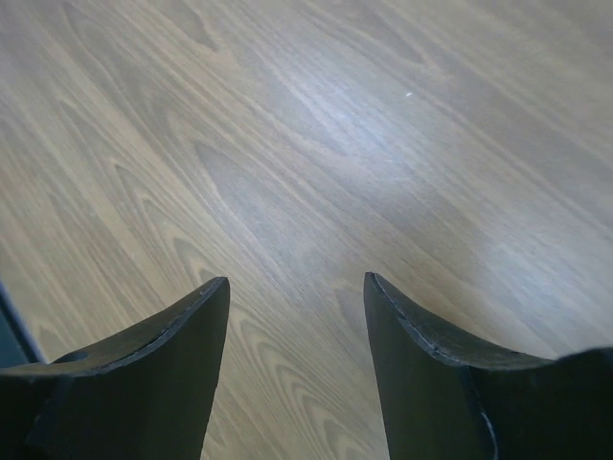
<question>Where along the depth axis is pixel (308, 134), counting from the camera? In metres, please. Reply in plain English.</question>
<answer>Pixel (308, 134) appears at a camera distance of 0.26m.</answer>
<question>Is the gap between the camera and pixel (351, 394) smaller than 0.6m? (yes/no)</question>
<answer>Yes</answer>
<question>Now find how far pixel (596, 291) is from pixel (308, 134). In metres, please. Reply in plain English.</question>
<answer>The straight-line distance between pixel (308, 134) and pixel (596, 291) is 0.19m.</answer>
